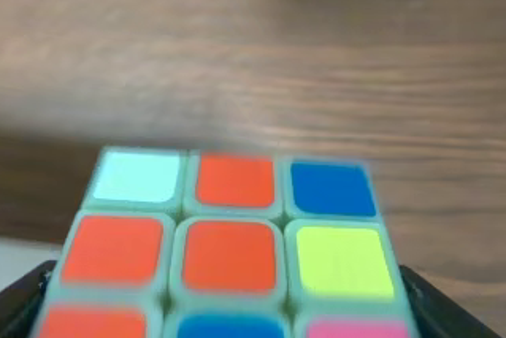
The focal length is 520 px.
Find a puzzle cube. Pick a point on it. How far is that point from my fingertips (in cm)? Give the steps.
Where the fingertips would meet: at (221, 304), depth ~ 9.5 cm
Puzzle cube: at (229, 270), depth ~ 7.8 cm
Forward = object depth - fingertip depth = 7.8 - 9.5 = -1.7 cm
Right of the fingertips ~ 0.1 cm
Down from the fingertips ~ -1.1 cm
Distance = sqrt(forward**2 + right**2 + down**2) = sqrt((-1.7)**2 + 0.1**2 + (-1.1)**2) = 2.0 cm
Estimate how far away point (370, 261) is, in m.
0.082
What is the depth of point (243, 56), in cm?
25.4
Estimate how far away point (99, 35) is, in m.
0.254
